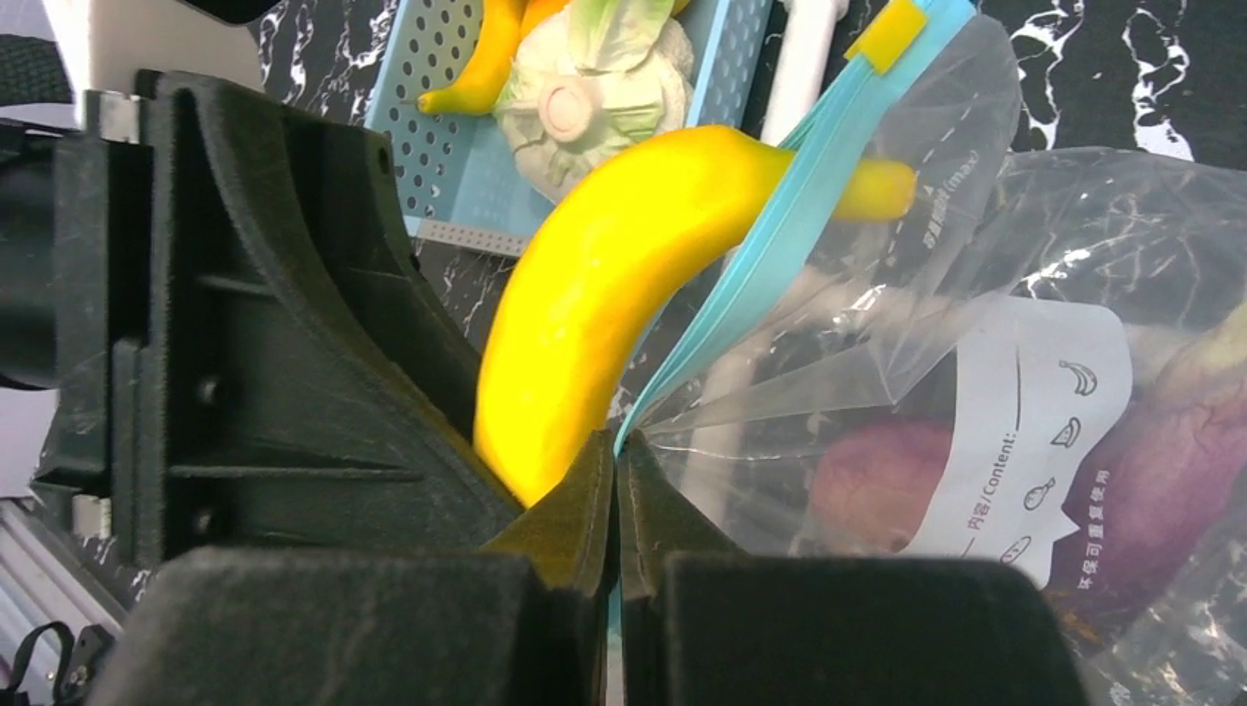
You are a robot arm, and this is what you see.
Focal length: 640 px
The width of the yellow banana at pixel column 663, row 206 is 1.3in.
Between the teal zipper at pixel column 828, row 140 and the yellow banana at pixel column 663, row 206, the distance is 1.4in.
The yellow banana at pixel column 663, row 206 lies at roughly 5.3in from the camera.
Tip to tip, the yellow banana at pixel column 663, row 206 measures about 3.6in.
